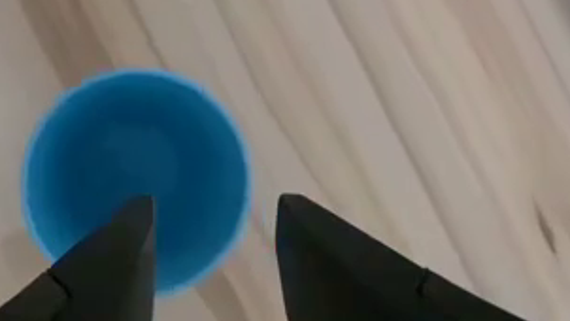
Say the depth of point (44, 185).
20.9 centimeters
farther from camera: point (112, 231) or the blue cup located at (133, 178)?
The blue cup located at (133, 178)
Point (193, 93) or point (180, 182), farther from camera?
Point (180, 182)
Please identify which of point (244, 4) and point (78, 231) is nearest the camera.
Point (78, 231)
